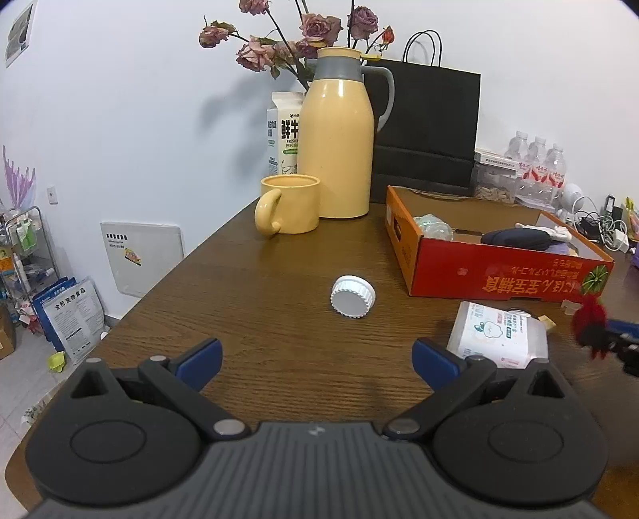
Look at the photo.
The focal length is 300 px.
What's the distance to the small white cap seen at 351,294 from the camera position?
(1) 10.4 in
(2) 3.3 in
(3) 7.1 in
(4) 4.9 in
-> (1) 10.4 in
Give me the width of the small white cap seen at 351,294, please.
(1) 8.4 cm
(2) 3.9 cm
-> (2) 3.9 cm
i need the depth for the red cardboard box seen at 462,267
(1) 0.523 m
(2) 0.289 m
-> (2) 0.289 m
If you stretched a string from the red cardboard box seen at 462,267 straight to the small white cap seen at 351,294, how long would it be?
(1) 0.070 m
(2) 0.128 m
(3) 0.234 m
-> (2) 0.128 m
